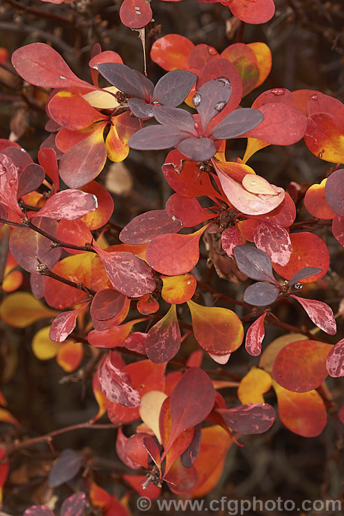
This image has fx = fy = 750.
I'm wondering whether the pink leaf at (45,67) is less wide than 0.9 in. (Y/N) Y
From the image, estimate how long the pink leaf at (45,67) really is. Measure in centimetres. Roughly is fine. I'd say 3 cm.
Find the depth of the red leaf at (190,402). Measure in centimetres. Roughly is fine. 24 cm.
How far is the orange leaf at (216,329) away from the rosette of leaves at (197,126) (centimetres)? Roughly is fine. Best guess: 6 cm.
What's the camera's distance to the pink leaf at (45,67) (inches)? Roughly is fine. The pink leaf at (45,67) sits about 9 in away.
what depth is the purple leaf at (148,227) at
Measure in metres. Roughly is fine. Roughly 0.22 m from the viewpoint.
